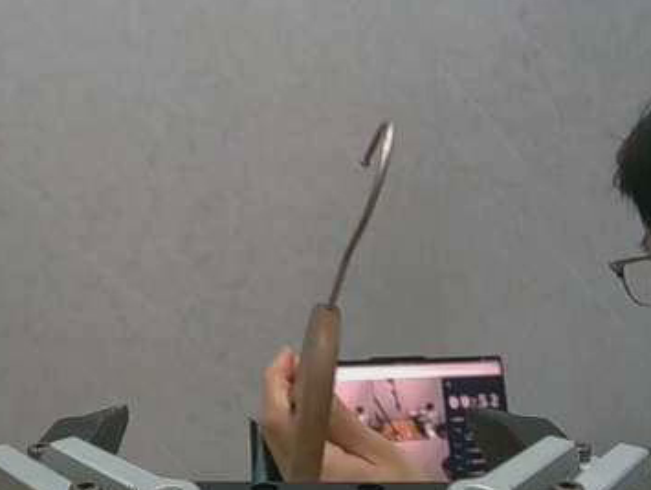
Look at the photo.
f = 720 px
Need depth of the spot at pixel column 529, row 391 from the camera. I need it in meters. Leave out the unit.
1.34

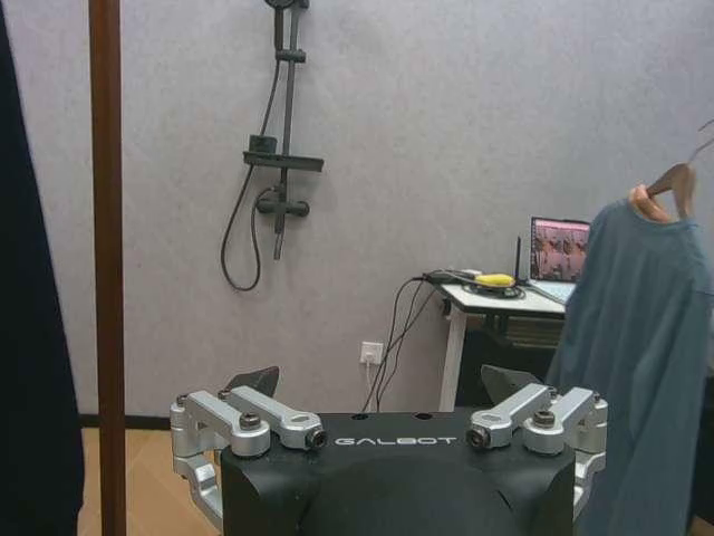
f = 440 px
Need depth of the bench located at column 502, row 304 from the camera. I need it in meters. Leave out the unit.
1.29

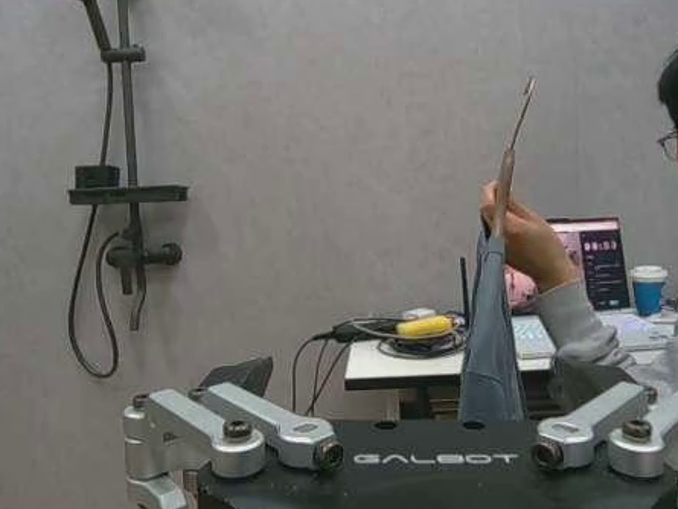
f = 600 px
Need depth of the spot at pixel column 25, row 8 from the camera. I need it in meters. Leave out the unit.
1.63

